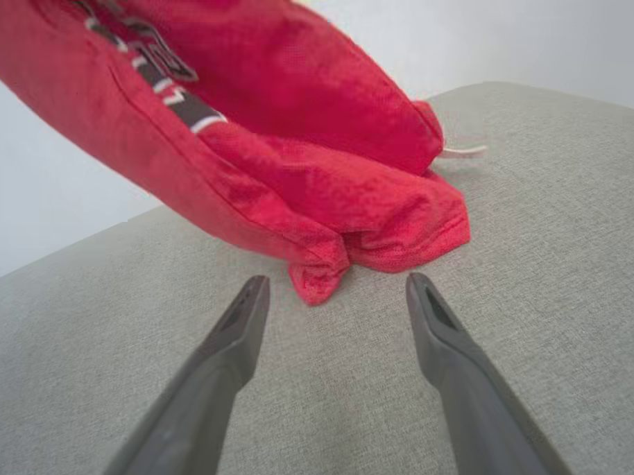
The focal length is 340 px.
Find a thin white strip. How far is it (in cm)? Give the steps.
Position in the image: (209, 120)
Opposite edges: (190, 130), (222, 116)
Apparent size = sqrt((222 - 190)^2 + (130 - 116)^2) = 35 px
Actual size: about 1.7 cm
Distance from the camera = focal length * actual size / apparent size = 340 * 1.7 / 35 = 16.5 cm
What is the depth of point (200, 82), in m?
0.171
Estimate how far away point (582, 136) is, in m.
0.276
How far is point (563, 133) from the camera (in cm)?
28.7
